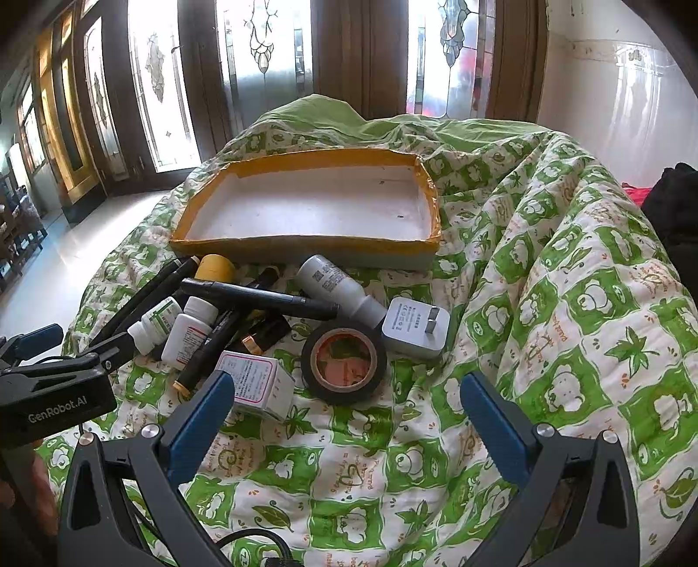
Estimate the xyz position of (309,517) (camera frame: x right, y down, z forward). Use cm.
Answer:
(-2.4, 13.7, 12.0)

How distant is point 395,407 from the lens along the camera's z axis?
17.6 cm

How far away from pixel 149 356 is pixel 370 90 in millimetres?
1197

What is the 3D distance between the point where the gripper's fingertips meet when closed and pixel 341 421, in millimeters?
65

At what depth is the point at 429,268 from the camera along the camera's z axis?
24.5cm

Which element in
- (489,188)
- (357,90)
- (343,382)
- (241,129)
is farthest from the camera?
(241,129)

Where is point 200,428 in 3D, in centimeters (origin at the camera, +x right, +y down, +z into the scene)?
(-5.1, 4.6, 7.4)

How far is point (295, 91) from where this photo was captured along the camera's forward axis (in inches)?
38.65

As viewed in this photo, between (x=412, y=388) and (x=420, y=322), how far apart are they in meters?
0.052

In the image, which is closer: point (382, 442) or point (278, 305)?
point (382, 442)

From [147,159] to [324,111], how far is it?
1797 millimetres

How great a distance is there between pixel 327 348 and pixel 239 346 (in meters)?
0.070

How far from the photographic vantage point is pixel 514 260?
0.190 meters

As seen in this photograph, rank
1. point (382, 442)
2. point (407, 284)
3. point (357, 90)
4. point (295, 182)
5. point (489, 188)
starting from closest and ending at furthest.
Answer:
1. point (382, 442)
2. point (407, 284)
3. point (489, 188)
4. point (295, 182)
5. point (357, 90)

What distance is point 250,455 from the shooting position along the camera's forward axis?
0.151 meters

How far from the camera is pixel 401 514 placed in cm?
12.0

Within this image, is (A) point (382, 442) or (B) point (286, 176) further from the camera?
(B) point (286, 176)

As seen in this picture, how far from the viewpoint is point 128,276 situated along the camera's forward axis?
24.6 cm

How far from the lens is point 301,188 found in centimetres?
35.9

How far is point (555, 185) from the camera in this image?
7.52 inches

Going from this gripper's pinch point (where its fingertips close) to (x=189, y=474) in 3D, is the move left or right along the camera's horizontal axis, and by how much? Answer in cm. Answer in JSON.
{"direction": "left", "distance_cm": 5.1}

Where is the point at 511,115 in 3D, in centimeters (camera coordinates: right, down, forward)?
(70.1, -76.6, 80.4)

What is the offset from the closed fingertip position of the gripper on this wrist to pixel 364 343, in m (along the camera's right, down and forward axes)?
(0.011, 0.001, 0.068)

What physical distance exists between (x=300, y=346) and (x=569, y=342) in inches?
7.27

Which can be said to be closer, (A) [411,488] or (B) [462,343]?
(A) [411,488]

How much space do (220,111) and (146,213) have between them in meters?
0.831

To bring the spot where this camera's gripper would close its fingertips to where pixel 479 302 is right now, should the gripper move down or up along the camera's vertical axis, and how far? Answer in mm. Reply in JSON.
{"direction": "up", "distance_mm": 29}
